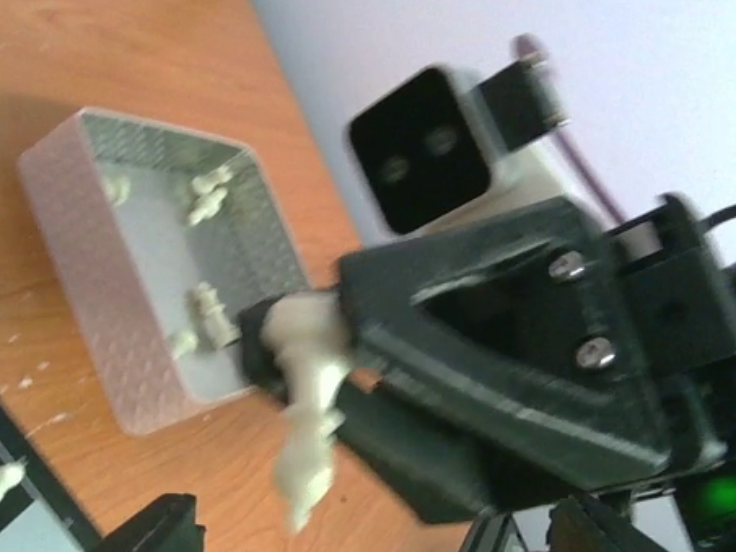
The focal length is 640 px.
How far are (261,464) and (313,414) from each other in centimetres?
32.6

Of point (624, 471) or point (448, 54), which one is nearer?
point (624, 471)

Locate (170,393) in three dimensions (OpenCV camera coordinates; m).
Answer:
(-0.098, 0.058, 0.312)

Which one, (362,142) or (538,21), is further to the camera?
(538,21)

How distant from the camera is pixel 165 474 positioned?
1.113 feet

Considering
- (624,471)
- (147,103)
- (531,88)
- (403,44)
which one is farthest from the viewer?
(403,44)

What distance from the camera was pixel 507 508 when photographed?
15.1 centimetres

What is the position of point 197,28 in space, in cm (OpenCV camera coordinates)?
(-16.1, -23.3, 60.9)

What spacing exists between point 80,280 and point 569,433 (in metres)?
0.285

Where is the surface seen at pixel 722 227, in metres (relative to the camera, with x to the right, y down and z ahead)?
(0.365, -0.050, 0.654)

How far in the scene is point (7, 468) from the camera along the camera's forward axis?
0.229 metres

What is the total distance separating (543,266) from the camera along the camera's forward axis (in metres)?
0.148

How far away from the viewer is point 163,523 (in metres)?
0.080

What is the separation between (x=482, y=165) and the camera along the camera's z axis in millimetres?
187

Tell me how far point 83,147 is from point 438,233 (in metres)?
0.264

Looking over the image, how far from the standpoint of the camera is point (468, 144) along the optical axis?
18.8cm

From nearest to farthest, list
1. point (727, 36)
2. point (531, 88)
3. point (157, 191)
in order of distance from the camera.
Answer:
point (531, 88), point (157, 191), point (727, 36)

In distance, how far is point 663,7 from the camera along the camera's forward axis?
0.666m

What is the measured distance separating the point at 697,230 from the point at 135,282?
25.5cm

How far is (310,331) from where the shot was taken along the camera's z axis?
108 millimetres

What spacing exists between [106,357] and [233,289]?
14.7cm

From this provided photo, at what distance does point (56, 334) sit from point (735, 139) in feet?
2.140
